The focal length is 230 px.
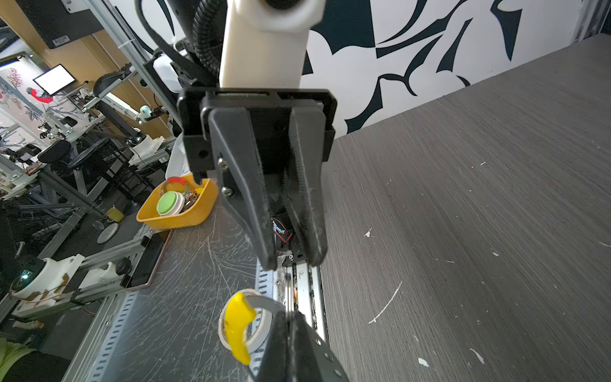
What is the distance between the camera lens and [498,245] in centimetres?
35.5

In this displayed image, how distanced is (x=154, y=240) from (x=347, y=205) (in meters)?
0.557

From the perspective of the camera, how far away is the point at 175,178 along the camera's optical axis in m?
0.707

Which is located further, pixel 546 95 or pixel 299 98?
pixel 546 95

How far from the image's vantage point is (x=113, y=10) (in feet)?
1.571

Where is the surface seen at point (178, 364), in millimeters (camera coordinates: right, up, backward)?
(-225, -288, -388)

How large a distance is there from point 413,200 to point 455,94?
34.1 centimetres

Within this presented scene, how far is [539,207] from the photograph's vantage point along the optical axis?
37.1 cm

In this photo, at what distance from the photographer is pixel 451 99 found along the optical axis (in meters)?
0.603

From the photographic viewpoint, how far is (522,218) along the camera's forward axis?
37.0 cm

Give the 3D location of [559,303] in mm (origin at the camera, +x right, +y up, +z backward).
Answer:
(298, -124, -295)

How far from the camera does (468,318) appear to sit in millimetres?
311

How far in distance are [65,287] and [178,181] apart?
42.2 cm

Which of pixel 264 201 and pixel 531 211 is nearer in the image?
pixel 264 201

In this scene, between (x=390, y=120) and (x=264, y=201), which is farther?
(x=390, y=120)

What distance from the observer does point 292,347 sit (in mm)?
72

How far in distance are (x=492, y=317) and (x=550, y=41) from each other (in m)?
0.704

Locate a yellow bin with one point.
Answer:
(177, 209)
